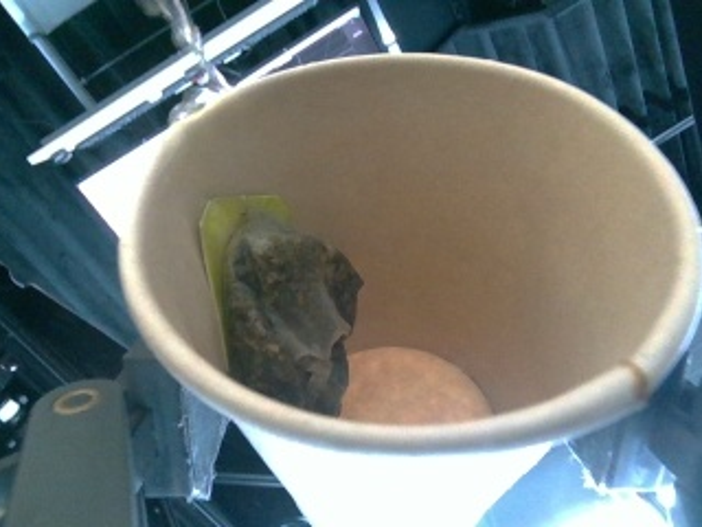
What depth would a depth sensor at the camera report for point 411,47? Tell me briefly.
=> Looking through the camera, point 411,47 is about 171.4 cm away.
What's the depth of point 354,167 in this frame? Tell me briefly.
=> The depth of point 354,167 is 11.1 cm.
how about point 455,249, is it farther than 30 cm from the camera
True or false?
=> False
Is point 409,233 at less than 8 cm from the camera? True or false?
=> False
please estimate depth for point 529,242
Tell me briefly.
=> Relative to the camera, point 529,242 sits at a depth of 9.9 cm.
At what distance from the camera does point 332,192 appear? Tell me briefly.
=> From the lens, point 332,192 is about 11.4 cm away.
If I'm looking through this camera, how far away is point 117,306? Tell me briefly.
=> From the viewpoint of this photo, point 117,306 is 221.6 cm away.
